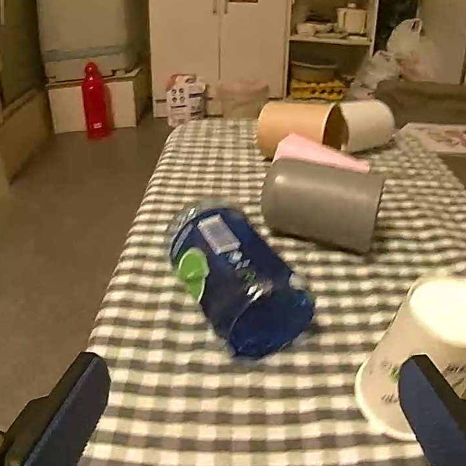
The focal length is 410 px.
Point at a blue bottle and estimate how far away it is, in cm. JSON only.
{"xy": [254, 301], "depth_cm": 22.9}
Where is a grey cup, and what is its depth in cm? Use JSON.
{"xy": [320, 203], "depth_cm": 33.6}
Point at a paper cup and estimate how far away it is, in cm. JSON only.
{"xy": [320, 122], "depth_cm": 43.9}
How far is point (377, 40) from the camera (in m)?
2.014
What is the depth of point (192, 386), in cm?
24.5
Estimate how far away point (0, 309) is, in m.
0.954
